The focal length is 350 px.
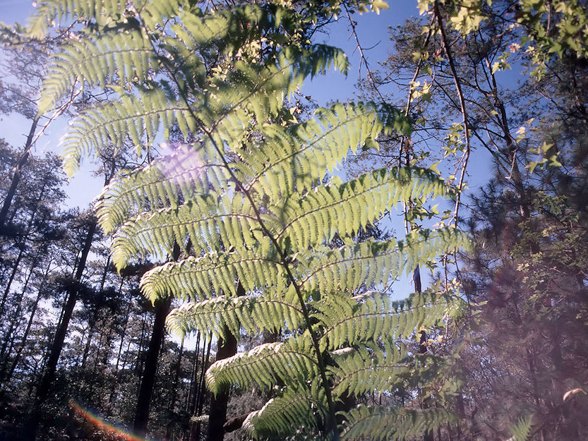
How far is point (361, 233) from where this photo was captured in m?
8.18

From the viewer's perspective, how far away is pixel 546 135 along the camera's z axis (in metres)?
6.73

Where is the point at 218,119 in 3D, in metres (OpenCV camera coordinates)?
(-0.25, -0.33, 1.16)

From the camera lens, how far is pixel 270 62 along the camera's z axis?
1129 millimetres

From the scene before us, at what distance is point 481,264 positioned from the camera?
10.5 meters

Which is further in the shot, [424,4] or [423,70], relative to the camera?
[423,70]

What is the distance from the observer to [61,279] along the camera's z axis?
19.3 metres

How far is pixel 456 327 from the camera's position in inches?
88.8

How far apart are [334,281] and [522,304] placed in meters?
10.1

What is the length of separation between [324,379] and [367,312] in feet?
0.91

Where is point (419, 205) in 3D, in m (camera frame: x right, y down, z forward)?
(0.84, -0.10, 2.30)

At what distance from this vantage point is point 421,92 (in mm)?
2228

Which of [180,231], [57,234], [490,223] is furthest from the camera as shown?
[57,234]

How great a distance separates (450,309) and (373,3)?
155 centimetres

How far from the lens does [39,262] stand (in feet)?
75.1

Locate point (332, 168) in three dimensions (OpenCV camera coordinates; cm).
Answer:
(13, -18, 119)

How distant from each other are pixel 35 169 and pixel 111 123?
22.7m

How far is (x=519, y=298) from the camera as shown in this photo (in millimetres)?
9161

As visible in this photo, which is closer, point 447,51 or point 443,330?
point 447,51

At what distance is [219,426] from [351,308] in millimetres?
7121

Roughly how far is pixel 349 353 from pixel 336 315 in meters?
0.21

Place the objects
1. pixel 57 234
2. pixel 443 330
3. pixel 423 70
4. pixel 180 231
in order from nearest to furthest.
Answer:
pixel 180 231
pixel 423 70
pixel 443 330
pixel 57 234

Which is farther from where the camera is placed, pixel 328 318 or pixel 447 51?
pixel 447 51
